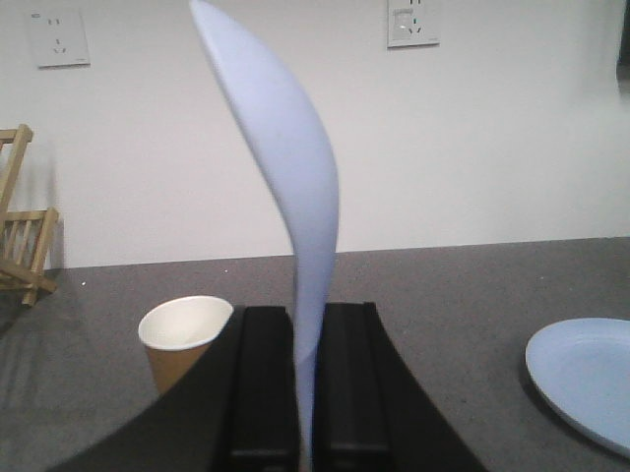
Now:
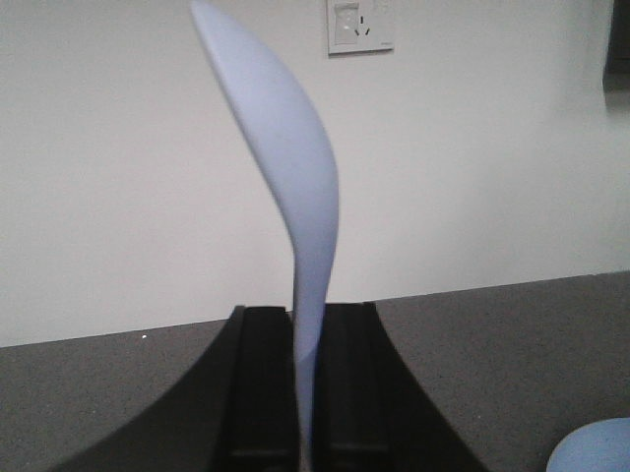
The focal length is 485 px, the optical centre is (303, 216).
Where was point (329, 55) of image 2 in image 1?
[388, 48]
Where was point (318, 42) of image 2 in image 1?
[380, 38]
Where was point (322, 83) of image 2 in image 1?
[381, 69]
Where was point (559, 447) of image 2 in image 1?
[542, 329]
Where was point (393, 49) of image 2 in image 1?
[439, 44]
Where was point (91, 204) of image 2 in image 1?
[204, 158]
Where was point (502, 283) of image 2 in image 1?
[526, 240]
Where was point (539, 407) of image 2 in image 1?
[537, 315]
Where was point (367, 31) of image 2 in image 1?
[419, 30]
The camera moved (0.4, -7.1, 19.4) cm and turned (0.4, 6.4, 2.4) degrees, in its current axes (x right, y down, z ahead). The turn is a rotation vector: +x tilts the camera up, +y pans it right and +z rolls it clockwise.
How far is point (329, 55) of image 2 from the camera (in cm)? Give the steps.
Same point in image 1: (388, 48)
Lens distortion: small
Without the rotation = (388, 48) rotated by (-0.4, -6.4, -2.4) degrees = (326, 52)
Parallax in x = 326 - 329 = -3 px, too small to triangulate
Estimated depth ~ 61.5 cm
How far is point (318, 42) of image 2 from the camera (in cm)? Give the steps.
Same point in image 1: (380, 38)
Lens distortion: small
Without the rotation = (380, 38) rotated by (-0.4, -6.4, -2.4) degrees = (318, 42)
Parallax in x = 318 - 318 = 0 px, too small to triangulate
Estimated depth ~ 60.8 cm
